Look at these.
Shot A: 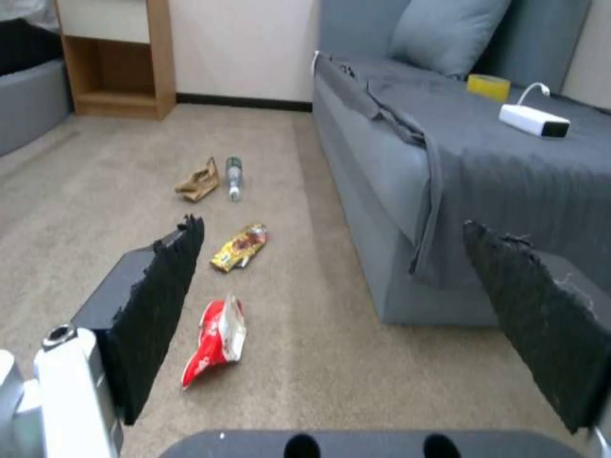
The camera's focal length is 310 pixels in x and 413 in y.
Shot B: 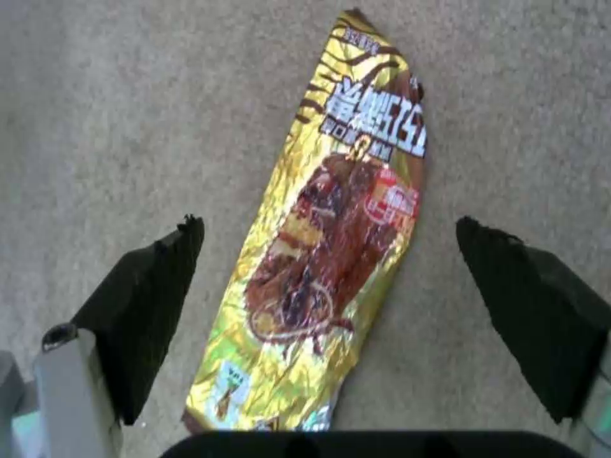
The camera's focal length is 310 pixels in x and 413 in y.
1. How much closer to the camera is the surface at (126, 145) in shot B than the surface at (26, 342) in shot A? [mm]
331 millimetres.
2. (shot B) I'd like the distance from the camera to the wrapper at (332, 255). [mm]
149 millimetres.
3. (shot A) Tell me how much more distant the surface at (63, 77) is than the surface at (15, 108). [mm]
301 millimetres.
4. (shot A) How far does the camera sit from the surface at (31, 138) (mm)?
1221 millimetres.
